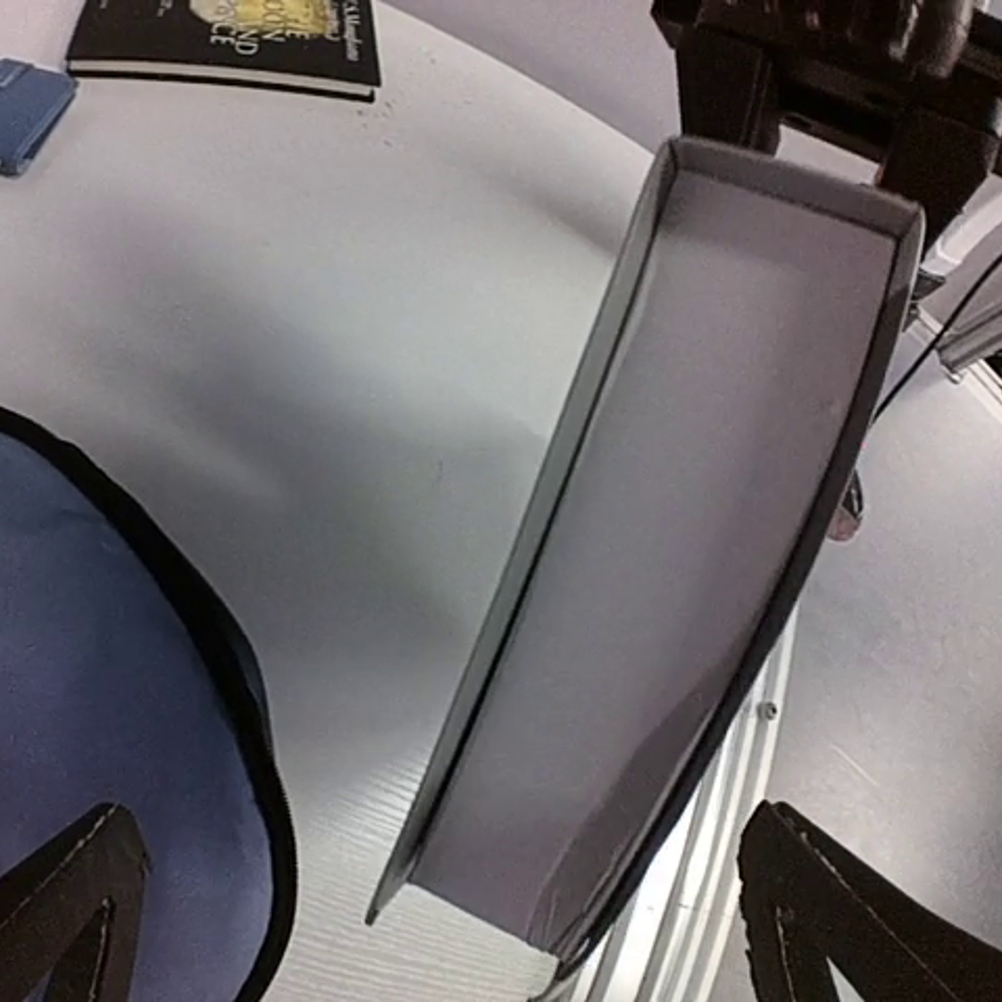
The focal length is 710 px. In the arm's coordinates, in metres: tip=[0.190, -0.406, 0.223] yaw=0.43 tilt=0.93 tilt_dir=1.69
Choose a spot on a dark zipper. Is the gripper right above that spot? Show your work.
Dark zipper: at (213, 631)
Spot straight below the gripper: (280, 810)
Offset right in the image ≈ -0.028 m
Offset up in the image ≈ 0.062 m
Image right, in the arm's axes = (cos(yaw), sin(yaw)) = (cos(0.43), sin(0.43)) = (0.909, 0.417)
Image up, in the arm's axes = (-sin(yaw), cos(yaw)) = (-0.417, 0.909)
Move = offset right × image right + offset up × image up = -0.028 × (0.909, 0.417) + 0.062 × (-0.417, 0.909) = (-0.051, 0.045) m
Goal = tip + move = (0.190, -0.406) + (-0.051, 0.045) = (0.139, -0.361) m
Length of the move = √((-0.051)² + 0.045²) = 0.068 m
Lined up (within 0.02 m)? 0.068 ≥ 0.02, so no
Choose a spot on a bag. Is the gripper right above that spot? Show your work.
Bag: at (19, 662)
Spot straight below the gripper: (280, 810)
Offset right in the image ≈ -0.101 m
Offset up in the image ≈ 0.043 m
Image right, in the arm's axes = (cos(yaw), sin(yaw)) = (cos(0.43), sin(0.43)) = (0.909, 0.417)
Image up, in the arm's axes = (-sin(yaw), cos(yaw)) = (-0.417, 0.909)
Move = offset right × image right + offset up × image up = -0.101 × (0.909, 0.417) + 0.043 × (-0.417, 0.909) = (-0.110, -0.003) m
Goal = tip + move = (0.190, -0.406) + (-0.110, -0.003) = (0.080, -0.409) m
Length of the move = √((-0.110)² + (-0.003)²) = 0.110 m
Lined up (within 0.02 m)? 0.110 ≥ 0.02, so no
